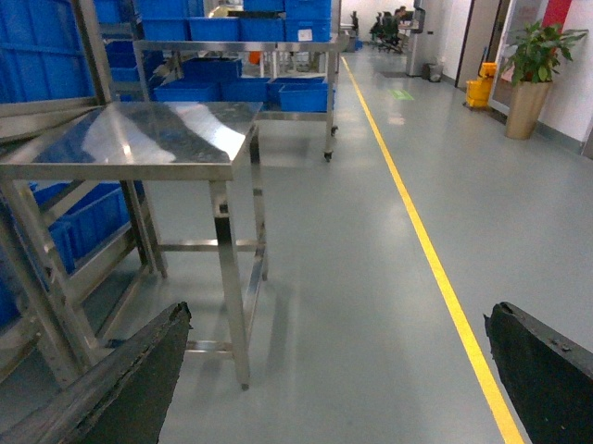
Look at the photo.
Where along the depth axis is the surface at column 101, row 90, counting from the camera, in inches? Just the number.
50.4

Where along the depth axis is the surface at column 20, row 118, counting from the camera, in inches? Just the number.
36.7

Where along the depth axis is the surface at column 247, row 377, counting from the camera, in inches? Just the number.
46.5

Where along the depth axis is the surface at column 56, row 18, counting from the camera, in inches? Just the number.
45.4

Where along the depth axis is the surface at column 144, row 191, counting from the camera, in inches? Just the number.
58.1

Where along the depth axis is the surface at column 524, row 357, counting from the camera, in inches? Just the number.
3.4

For this image, determine the depth of the surface at column 114, row 102. Report lengths in inches. Just the number.
51.6

